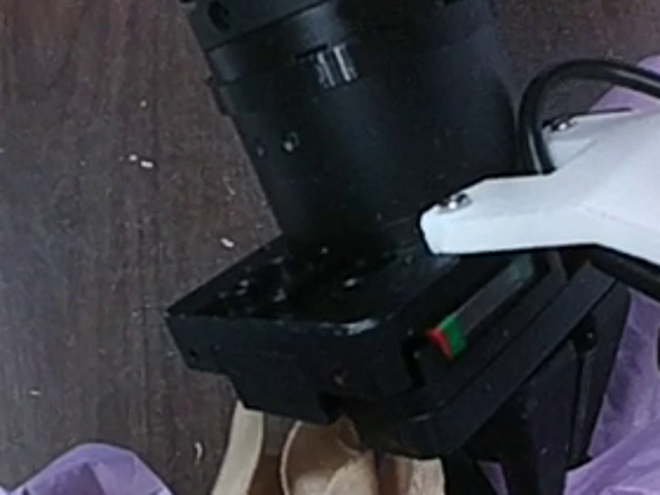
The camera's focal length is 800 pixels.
The photo places pixel (x=71, y=118) at a depth of 0.339 m.
The photo places pixel (x=440, y=273) at a depth of 0.129 m.
The photo places pixel (x=461, y=167) at a depth of 0.141 m.
The photo places pixel (x=473, y=219) at a depth of 0.130 m.
The photo places pixel (x=83, y=282) at a depth of 0.307 m.
The photo places pixel (x=480, y=268) at a depth of 0.133 m.
The camera sees pixel (x=419, y=221) at a depth of 0.142 m.
The segment joining pixel (x=83, y=282) and pixel (x=461, y=167) has a length of 0.208 m.
